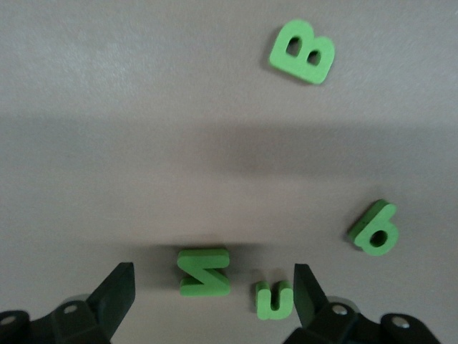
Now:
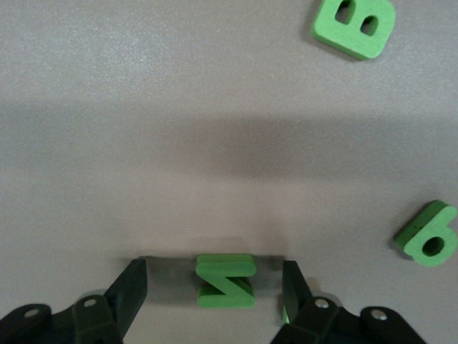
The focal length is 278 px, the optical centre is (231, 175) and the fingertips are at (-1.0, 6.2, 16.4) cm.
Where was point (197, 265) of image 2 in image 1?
[179, 259]
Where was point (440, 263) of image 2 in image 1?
[385, 252]
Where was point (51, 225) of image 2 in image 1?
[51, 226]
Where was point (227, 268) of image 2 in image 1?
[205, 261]
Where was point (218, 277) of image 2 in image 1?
[197, 269]
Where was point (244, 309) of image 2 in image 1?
[220, 296]
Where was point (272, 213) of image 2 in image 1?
[243, 212]
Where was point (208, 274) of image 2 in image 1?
[188, 266]
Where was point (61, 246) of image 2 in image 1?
[59, 245]
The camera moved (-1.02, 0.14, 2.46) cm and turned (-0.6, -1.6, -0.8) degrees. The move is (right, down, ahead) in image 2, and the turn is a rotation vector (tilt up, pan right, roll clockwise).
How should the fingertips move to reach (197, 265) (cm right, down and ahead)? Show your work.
In image 1: (179, 259)
Lens distortion: small, but the parallax is too slight for a reliable depth
Depth by eye ~ 14.4 cm
Right of the camera = (x - centre x) * depth / focal length = (197 - 231) * 14.4 / 278 = -1.8 cm
Down from the camera = (y - centre y) * depth / focal length = (265 - 175) * 14.4 / 278 = 4.7 cm
From the fingertips = (right, down, depth) - fingertips = (-1.8, 4.7, 14.4) - (-1.0, 6.2, 16.4) = (-0.8, -1.5, -2.0) cm
Between the fingers? maybe
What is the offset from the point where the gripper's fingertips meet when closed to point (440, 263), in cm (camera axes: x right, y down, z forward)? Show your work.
In image 1: (385, 252)
Lens distortion: small
With the camera's turn undone = (385, 252) rotated by (0.6, 1.6, 0.8) degrees = (394, 252)
Shift in x = 394 - 440 = -46 px
Pixels from centre = 394 - 231 = 163 px
Depth = (focal length * move right - pixels from centre * move ahead) / shift = (278 * (-1.02) - 163 * 2.46) / (-46) = (-283.56 - 400.98) / (-46) = -684.54 / (-46) = 14.9 cm
Right of the camera = (x - centre x) * depth / focal length = (440 - 231) * 14.9 / 278 = 11.2 cm
Down from the camera = (y - centre y) * depth / focal length = (263 - 175) * 14.9 / 278 = 4.7 cm
From the fingertips = (right, down, depth) - fingertips = (11.2, 4.7, 14.9) - (-1.0, 6.2, 16.4) = (12.2, -1.5, -1.5) cm
Between the fingers? no
